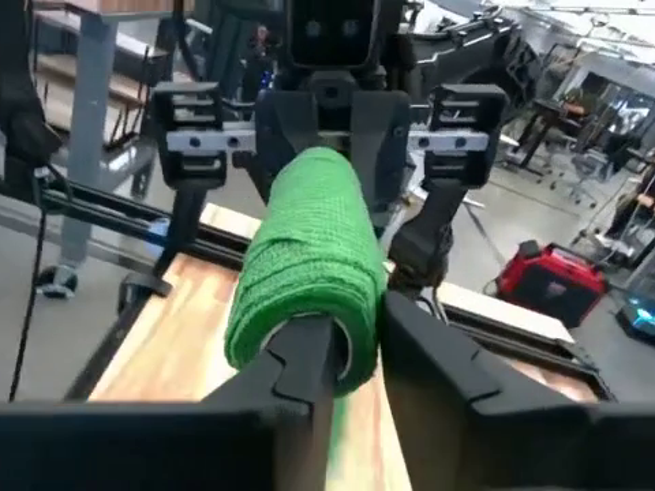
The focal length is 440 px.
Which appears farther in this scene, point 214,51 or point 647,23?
point 647,23

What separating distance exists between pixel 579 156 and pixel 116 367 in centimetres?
536.5

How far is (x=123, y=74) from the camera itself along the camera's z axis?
1.541 m

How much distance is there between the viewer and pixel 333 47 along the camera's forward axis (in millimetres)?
210

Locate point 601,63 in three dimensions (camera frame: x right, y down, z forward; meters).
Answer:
(2.833, -1.889, 4.616)

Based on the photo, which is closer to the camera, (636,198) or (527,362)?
(527,362)

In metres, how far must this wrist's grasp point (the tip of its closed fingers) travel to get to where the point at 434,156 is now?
0.161

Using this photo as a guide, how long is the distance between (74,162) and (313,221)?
1.360 meters

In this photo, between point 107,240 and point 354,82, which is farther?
point 107,240

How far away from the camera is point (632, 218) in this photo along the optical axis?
11.789 feet

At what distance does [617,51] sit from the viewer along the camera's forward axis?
4542mm

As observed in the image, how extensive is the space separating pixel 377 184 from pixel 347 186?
0.057 metres

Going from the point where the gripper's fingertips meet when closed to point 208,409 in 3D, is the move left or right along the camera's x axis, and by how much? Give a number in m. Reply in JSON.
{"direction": "left", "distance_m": 0.017}

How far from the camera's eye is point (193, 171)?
23.9cm

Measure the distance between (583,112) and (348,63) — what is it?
5.432m

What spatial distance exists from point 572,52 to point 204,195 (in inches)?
209.16

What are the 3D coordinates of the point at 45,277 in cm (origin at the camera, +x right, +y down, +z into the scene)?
(-89.7, 10.2, 137.2)

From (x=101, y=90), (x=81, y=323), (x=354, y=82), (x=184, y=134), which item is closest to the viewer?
(x=354, y=82)

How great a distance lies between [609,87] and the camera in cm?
458.8

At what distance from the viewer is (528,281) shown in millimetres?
2564

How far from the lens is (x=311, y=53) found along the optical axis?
0.690 feet

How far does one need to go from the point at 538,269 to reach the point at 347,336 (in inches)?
106.45

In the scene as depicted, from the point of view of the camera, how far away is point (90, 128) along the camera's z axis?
1.197 m

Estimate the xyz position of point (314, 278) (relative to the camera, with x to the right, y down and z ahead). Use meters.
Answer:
(-0.003, 0.007, 0.093)

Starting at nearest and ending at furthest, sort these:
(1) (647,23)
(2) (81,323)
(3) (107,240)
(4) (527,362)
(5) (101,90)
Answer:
(4) (527,362), (5) (101,90), (2) (81,323), (3) (107,240), (1) (647,23)

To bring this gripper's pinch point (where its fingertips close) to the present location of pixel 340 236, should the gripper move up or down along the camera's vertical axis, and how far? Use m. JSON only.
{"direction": "up", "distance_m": 0.020}

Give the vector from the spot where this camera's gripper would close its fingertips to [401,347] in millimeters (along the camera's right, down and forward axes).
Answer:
(7, 2, -22)
